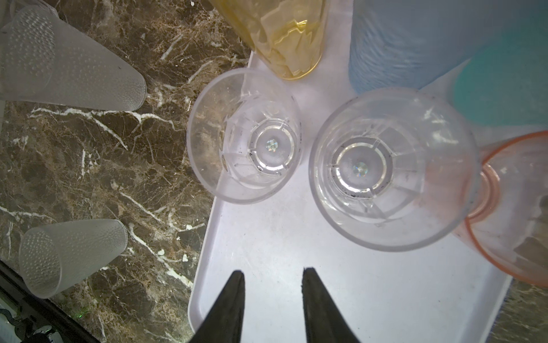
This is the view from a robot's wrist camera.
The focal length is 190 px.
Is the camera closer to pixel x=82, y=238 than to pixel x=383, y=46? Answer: no
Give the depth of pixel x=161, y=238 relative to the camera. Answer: 0.263 metres
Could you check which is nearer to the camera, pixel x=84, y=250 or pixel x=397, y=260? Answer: pixel x=397, y=260
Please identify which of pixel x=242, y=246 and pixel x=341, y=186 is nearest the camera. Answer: pixel x=341, y=186
